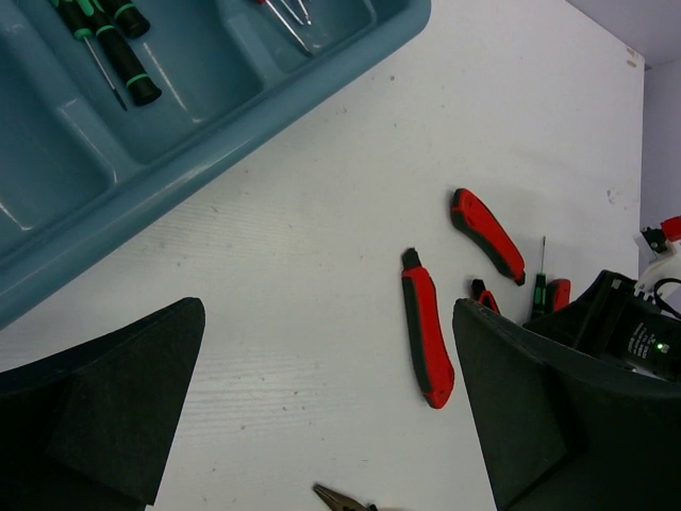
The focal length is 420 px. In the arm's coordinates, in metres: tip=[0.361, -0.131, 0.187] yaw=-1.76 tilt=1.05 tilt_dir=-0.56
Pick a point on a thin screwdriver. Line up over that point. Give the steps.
Thin screwdriver: at (292, 32)
Going straight down, the gripper lands at: (201, 295)
Error right in the picture ≈ 0.065 m
Error up in the picture ≈ 0.215 m
Picture right, in the arm's axes = (cos(yaw), sin(yaw)) = (cos(-1.76), sin(-1.76)) = (-0.188, -0.982)
Picture up, in the arm's axes = (-sin(yaw), cos(yaw)) = (0.982, -0.188)
Move = error right × picture right + error up × picture up = 0.065 × (-0.188, -0.982) + 0.215 × (0.982, -0.188) = (0.199, -0.104) m
Goal = tip + move = (0.361, -0.131) + (0.199, -0.104) = (0.560, -0.235) m
Distance to move = √(0.199² + (-0.104)²) = 0.225 m
Already lined up (within 0.02 m)? 0.225 ≥ 0.02, so no
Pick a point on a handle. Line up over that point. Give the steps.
Handle: at (471, 217)
Going straight down, the gripper lands at: (201, 295)
Error right in the picture ≈ 0.270 m
Error up in the picture ≈ 0.076 m
Picture right, in the arm's axes = (cos(yaw), sin(yaw)) = (cos(-1.76), sin(-1.76)) = (-0.188, -0.982)
Picture up, in the arm's axes = (-sin(yaw), cos(yaw)) = (0.982, -0.188)
Move = error right × picture right + error up × picture up = 0.270 × (-0.188, -0.982) + 0.076 × (0.982, -0.188) = (0.024, -0.279) m
Goal = tip + move = (0.361, -0.131) + (0.024, -0.279) = (0.385, -0.410) m
Distance to move = √(0.024² + (-0.279)²) = 0.280 m
Already lined up (within 0.02 m)? 0.280 ≥ 0.02, so no
